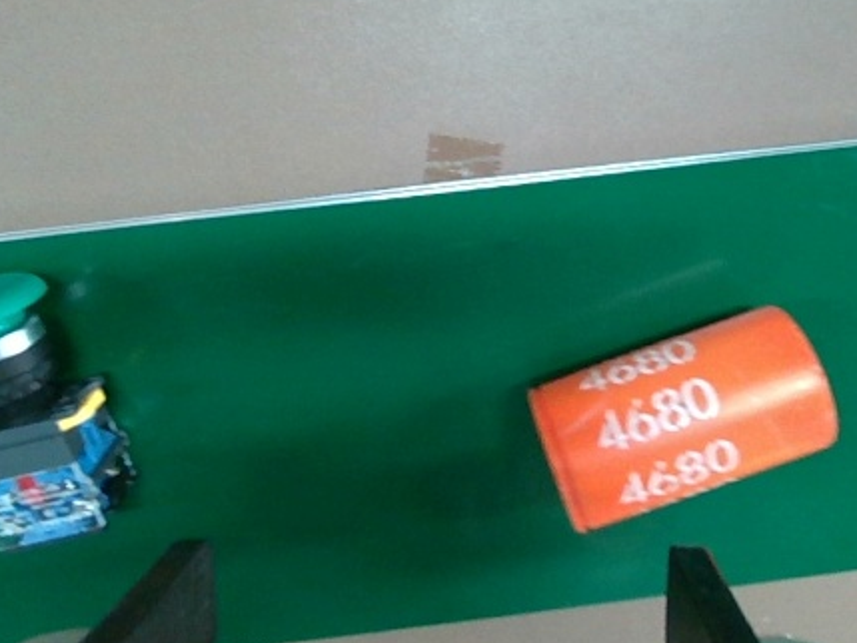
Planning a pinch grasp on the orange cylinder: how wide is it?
43 millimeters
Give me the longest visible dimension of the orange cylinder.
80 millimeters
